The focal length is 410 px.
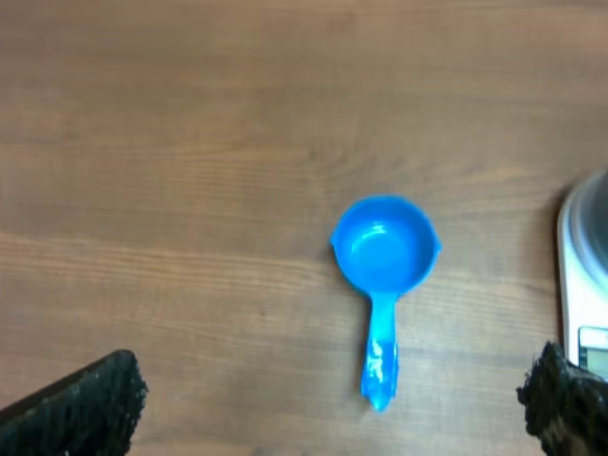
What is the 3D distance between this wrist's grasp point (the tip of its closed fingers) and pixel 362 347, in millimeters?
277

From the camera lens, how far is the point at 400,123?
441 mm

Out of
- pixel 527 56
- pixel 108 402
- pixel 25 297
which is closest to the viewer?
pixel 108 402

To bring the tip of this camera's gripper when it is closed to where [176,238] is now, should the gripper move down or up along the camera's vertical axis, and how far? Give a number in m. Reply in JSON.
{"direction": "up", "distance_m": 0.023}

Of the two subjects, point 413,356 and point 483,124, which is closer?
point 413,356

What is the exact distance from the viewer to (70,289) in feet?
1.33

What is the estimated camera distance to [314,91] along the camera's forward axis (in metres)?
0.47

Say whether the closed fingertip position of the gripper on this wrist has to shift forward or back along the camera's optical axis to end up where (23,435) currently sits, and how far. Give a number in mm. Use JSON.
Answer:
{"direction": "back", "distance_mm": 28}

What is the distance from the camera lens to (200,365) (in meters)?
0.37

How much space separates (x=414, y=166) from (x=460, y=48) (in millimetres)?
173

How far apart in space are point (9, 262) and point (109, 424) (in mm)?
412

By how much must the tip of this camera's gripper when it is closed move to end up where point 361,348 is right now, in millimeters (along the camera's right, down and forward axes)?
(43, 73, 264)

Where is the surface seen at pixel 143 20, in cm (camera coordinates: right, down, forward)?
(-19.7, -25.7, 52.9)

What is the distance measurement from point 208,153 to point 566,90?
15.98 inches

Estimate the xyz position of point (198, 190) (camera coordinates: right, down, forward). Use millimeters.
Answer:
(-107, -38, 433)

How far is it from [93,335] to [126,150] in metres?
0.19

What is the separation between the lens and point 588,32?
1.524 ft

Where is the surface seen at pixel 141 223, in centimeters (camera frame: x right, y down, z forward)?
(-16.0, -0.4, 42.4)

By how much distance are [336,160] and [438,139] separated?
0.11 meters

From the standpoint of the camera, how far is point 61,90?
0.50m

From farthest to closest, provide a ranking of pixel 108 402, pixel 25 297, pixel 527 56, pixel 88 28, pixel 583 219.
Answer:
1. pixel 88 28
2. pixel 527 56
3. pixel 25 297
4. pixel 583 219
5. pixel 108 402

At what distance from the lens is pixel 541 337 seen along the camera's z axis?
34.6 centimetres

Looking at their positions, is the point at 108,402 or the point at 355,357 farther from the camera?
the point at 355,357

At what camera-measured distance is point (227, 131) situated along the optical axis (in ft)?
1.50

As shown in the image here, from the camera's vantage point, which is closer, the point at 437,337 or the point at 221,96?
the point at 437,337

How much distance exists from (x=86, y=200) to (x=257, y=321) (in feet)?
0.72

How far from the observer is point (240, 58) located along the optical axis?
1.620 feet
